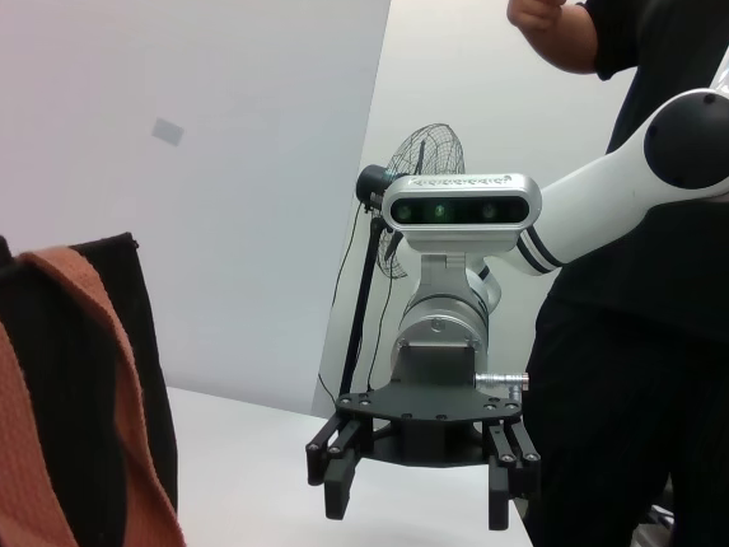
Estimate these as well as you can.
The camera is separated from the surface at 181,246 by 837 mm.
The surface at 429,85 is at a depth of 2735 mm.
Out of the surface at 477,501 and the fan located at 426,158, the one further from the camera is the fan located at 426,158.
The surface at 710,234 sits 833 mm from the camera.
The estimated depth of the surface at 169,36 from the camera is 801 mm.
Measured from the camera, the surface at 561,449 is 969 mm away.
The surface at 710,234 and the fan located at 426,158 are 1984 mm apart.
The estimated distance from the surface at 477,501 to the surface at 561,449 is 292 mm.
